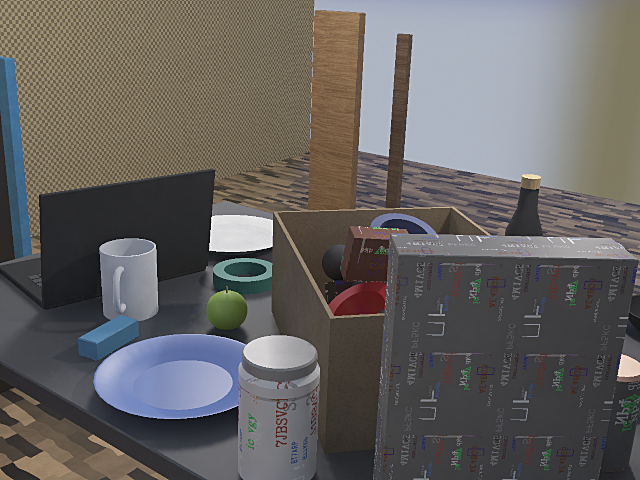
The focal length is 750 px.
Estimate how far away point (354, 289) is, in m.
1.044
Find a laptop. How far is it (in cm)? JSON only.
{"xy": [112, 218], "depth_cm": 121.7}
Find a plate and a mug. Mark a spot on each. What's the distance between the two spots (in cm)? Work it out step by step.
Plate: at (172, 376), depth: about 101.3 cm
Mug: at (129, 278), depth: about 115.3 cm
Difference in the image plane: about 15.5 cm
Depth difference = 115.3 - 101.3 = 14.0 cm
Straight-line distance = sqrt(difference in the image plane^2 + depth difference^2) = sqrt(15.5^2 + 14.0^2) = 20.9 cm
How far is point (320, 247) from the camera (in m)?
1.211
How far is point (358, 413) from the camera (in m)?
0.858
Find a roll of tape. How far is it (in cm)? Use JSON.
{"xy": [243, 268], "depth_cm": 138.2}
